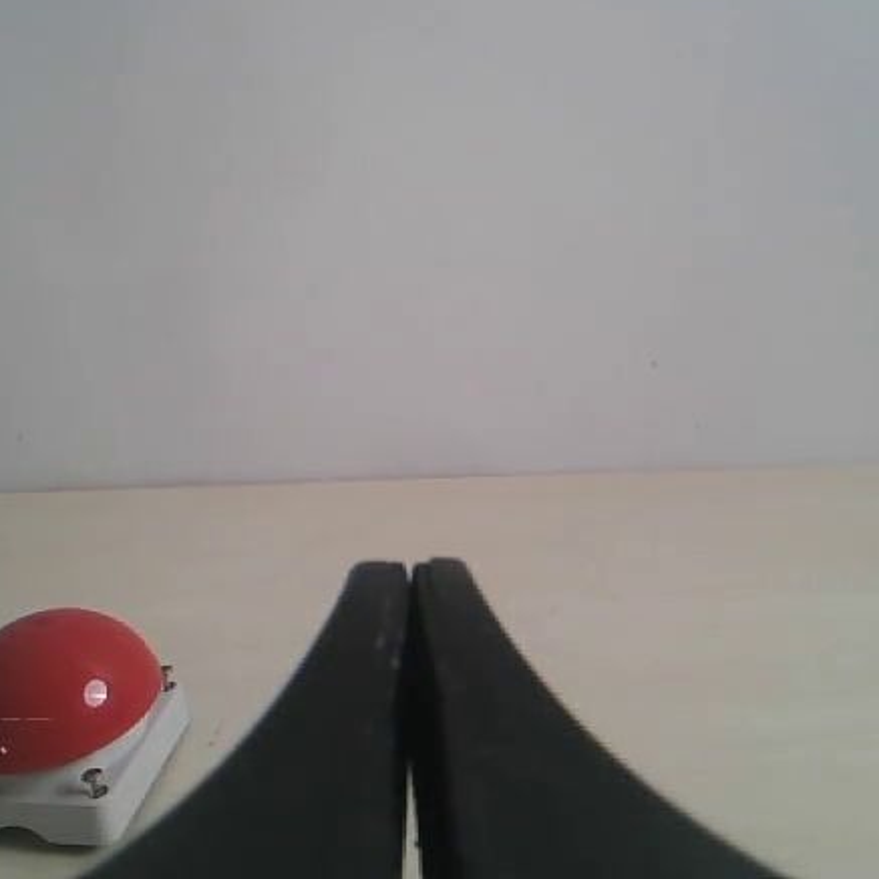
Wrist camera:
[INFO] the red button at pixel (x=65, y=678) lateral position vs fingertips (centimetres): 13.4 left
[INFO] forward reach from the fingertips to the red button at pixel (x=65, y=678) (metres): 0.235
